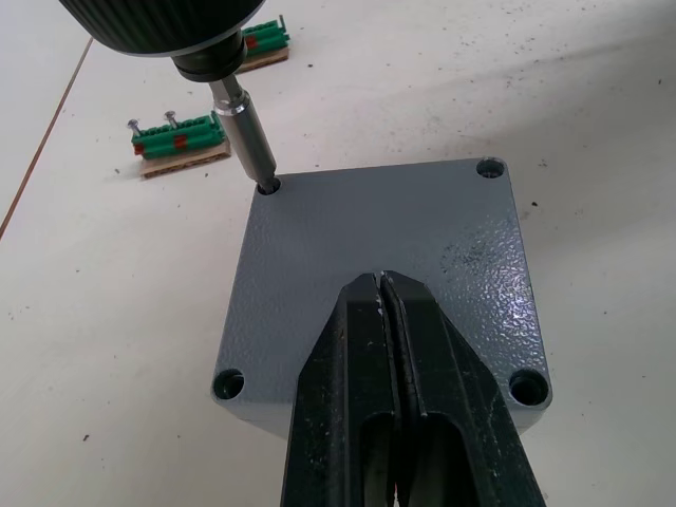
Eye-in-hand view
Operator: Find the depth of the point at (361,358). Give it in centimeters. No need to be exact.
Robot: 7
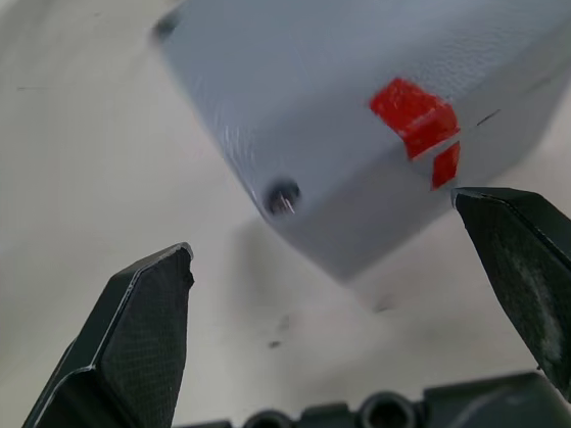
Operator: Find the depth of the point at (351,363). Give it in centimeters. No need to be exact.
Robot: 11
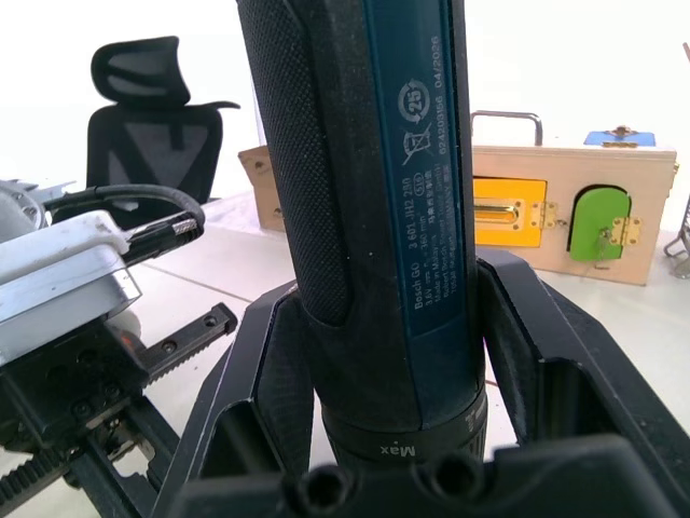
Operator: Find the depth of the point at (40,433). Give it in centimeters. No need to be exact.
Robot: 12
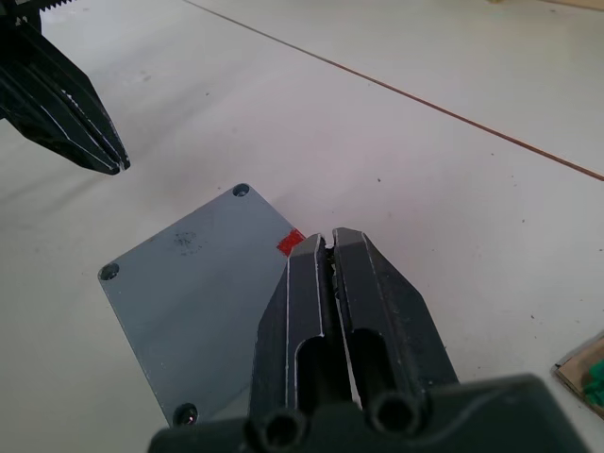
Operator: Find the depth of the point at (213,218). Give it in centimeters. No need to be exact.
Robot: 14
